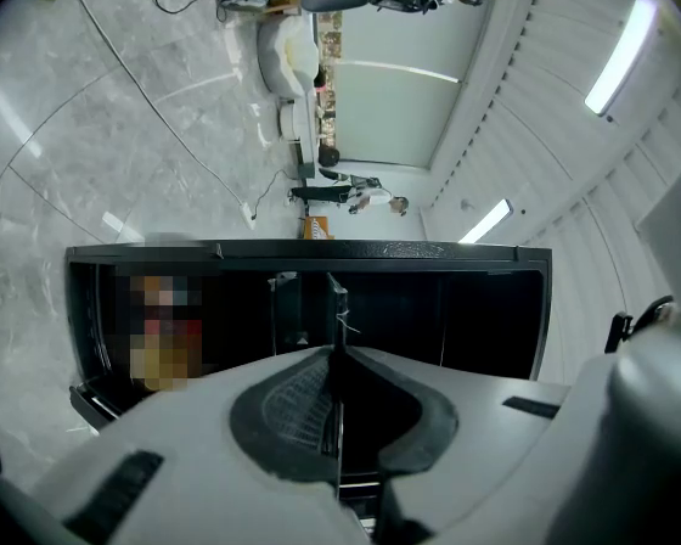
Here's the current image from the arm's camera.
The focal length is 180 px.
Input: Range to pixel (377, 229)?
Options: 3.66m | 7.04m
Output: 3.66m
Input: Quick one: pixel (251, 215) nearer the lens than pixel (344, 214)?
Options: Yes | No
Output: Yes
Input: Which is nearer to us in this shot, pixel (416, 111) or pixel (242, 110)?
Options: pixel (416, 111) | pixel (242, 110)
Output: pixel (242, 110)
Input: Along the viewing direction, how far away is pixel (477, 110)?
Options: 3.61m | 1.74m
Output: 1.74m
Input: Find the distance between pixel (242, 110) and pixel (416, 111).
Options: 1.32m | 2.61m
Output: 2.61m
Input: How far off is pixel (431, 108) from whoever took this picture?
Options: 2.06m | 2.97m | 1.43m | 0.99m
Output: 2.06m
